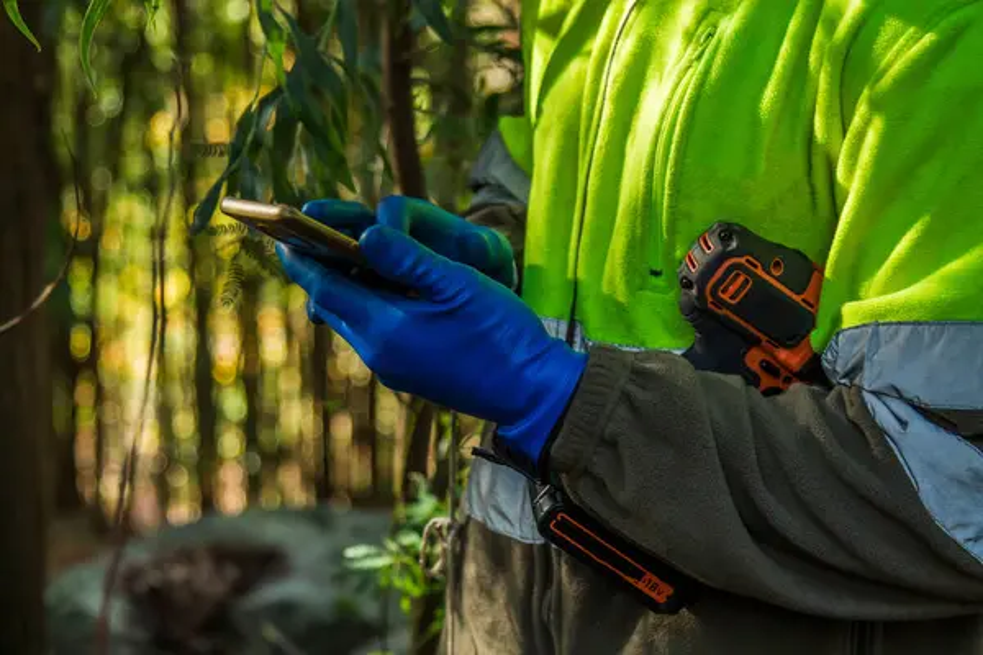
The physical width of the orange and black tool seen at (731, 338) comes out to 0.3 ft.
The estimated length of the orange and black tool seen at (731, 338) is 0.7 ft.
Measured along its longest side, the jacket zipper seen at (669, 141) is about 0.5 ft.
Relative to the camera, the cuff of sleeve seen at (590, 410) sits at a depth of 3.8 ft.
